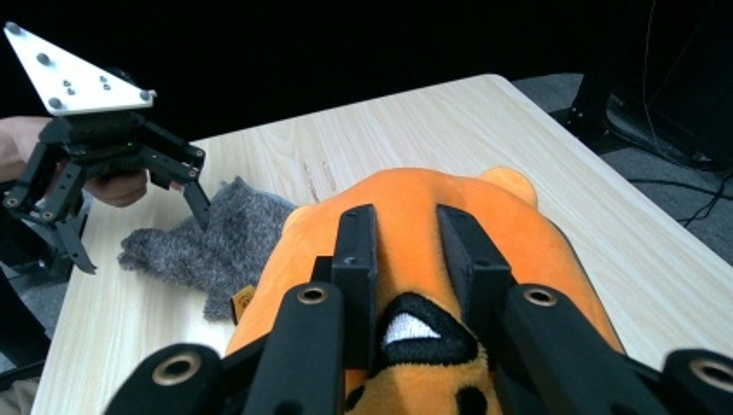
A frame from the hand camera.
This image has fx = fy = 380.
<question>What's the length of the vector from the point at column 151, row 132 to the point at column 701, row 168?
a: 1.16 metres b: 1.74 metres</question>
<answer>b: 1.74 metres</answer>
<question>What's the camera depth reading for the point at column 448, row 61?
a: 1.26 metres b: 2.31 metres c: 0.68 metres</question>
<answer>a: 1.26 metres</answer>
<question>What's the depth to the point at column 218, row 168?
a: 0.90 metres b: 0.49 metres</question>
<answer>b: 0.49 metres</answer>
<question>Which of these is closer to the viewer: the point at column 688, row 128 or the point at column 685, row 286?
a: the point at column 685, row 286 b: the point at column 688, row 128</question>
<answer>a: the point at column 685, row 286</answer>
